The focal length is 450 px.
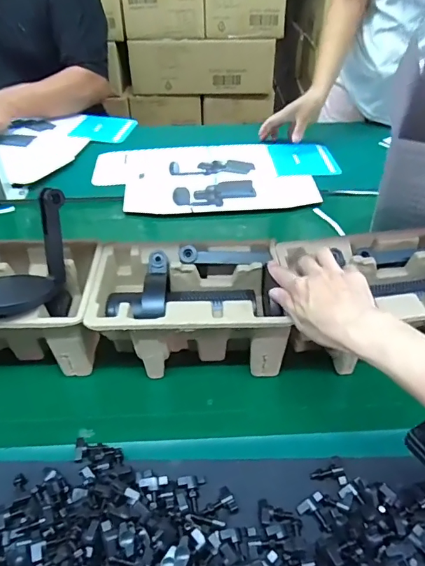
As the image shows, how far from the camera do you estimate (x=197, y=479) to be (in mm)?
424

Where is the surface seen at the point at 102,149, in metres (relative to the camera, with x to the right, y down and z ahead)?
(-0.240, -0.291, 0.975)

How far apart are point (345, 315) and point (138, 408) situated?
284 mm

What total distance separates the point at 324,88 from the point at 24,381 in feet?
2.608

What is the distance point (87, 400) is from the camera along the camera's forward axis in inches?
21.85

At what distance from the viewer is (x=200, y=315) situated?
471 millimetres

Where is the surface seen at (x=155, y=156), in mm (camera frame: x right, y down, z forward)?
(-122, -272, 957)

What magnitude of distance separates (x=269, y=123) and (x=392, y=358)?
0.747 metres

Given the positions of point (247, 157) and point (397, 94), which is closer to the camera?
point (397, 94)

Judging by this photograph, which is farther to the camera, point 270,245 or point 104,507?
point 270,245

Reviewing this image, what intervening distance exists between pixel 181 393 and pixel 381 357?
0.890 ft

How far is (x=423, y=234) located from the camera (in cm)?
57.1

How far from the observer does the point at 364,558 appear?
1.200ft

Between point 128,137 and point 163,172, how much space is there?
0.198 m

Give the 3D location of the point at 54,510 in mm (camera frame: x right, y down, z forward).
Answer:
(-136, 197, 385)

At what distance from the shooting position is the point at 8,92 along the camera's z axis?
100.3cm

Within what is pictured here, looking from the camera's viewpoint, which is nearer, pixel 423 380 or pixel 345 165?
pixel 423 380

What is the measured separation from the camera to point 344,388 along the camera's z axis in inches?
21.69

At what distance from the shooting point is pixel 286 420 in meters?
0.554

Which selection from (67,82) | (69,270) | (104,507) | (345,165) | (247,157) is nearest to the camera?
(104,507)

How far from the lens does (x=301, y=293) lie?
425 millimetres

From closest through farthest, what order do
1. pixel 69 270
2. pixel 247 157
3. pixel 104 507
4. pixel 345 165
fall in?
1. pixel 104 507
2. pixel 69 270
3. pixel 247 157
4. pixel 345 165

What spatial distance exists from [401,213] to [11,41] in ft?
3.334
